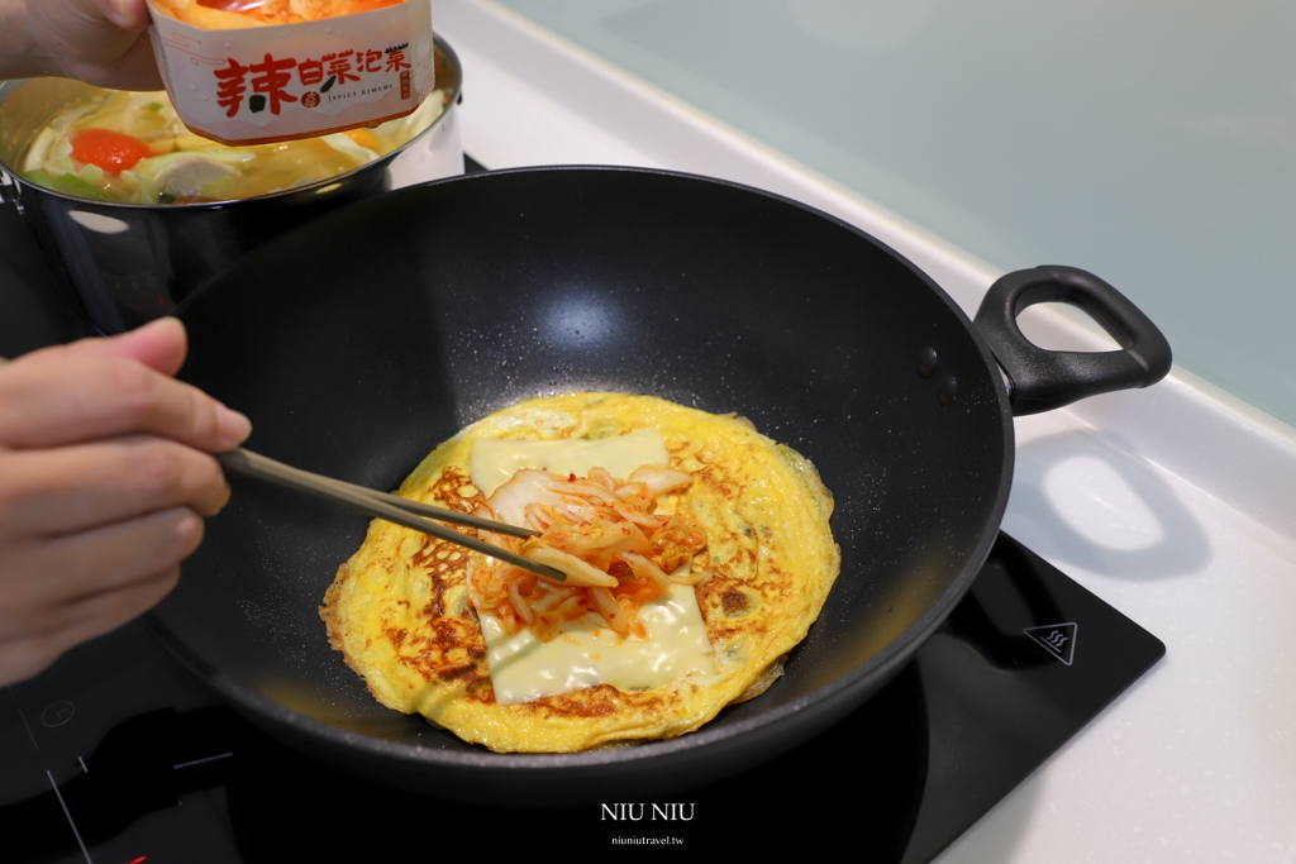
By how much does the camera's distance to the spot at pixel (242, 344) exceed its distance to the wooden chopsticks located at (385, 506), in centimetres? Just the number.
15.0

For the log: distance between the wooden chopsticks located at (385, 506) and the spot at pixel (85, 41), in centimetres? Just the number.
36.0

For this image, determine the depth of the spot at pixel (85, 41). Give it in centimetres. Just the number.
57.7

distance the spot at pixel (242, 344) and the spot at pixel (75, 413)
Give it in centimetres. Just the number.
22.9

